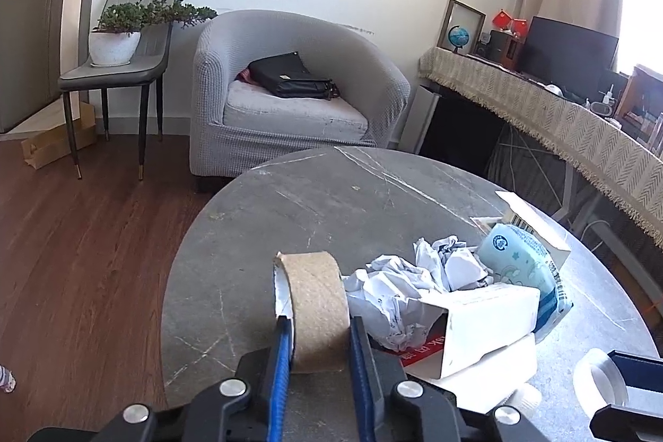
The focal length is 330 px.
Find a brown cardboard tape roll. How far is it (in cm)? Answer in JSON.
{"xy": [308, 284], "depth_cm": 11.8}
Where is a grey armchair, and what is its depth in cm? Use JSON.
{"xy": [241, 128], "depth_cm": 95.1}
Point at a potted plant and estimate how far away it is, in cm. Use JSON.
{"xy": [114, 42], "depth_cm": 85.6}
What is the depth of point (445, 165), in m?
0.412
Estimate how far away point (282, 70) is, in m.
1.149
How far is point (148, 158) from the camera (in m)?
1.283
